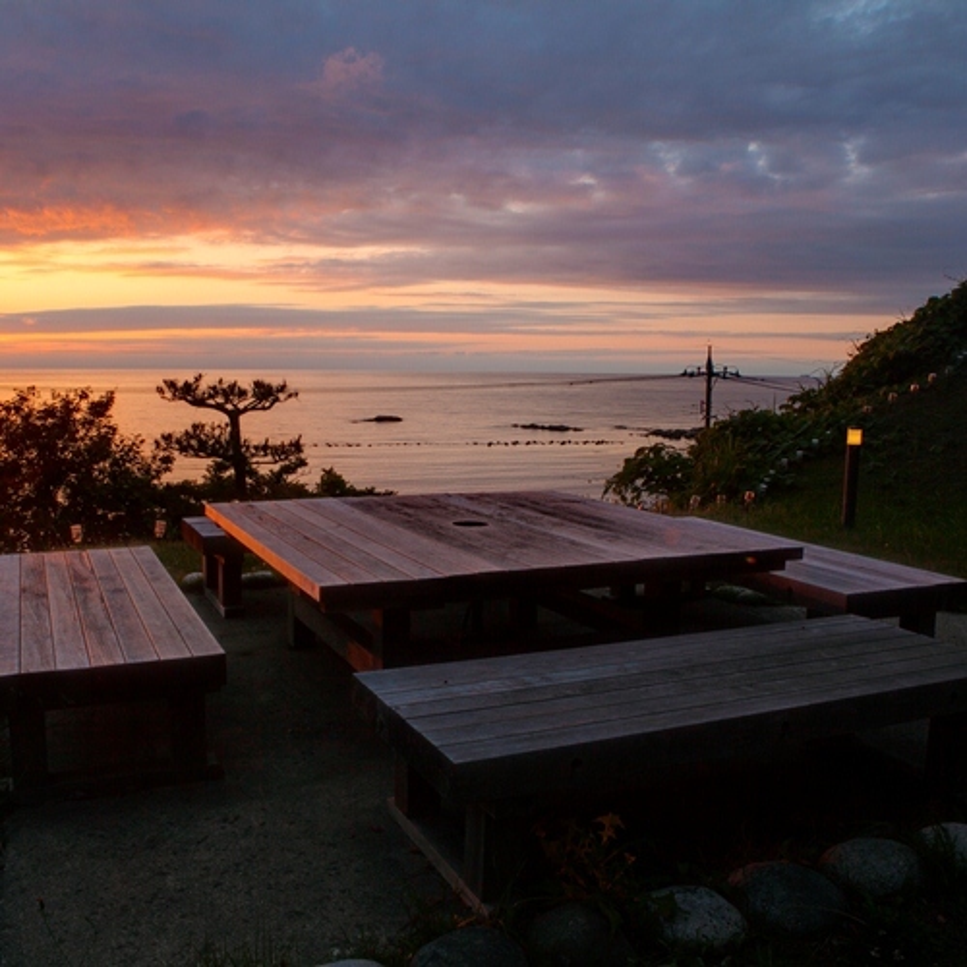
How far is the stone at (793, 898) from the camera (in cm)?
266.2
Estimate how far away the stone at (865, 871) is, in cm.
281.4
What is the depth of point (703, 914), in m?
2.525
